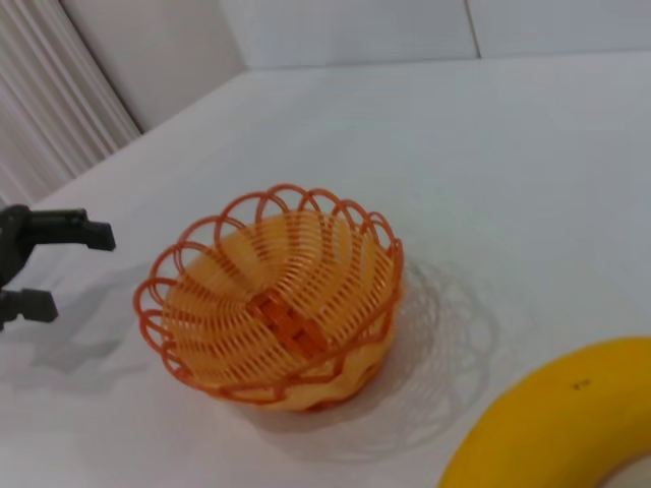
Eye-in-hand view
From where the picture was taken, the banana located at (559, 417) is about 20.0 cm away.
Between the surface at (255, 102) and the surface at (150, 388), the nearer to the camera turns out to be the surface at (150, 388).
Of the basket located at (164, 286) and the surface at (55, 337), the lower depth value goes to the basket located at (164, 286).
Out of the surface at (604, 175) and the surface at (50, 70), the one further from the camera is the surface at (50, 70).
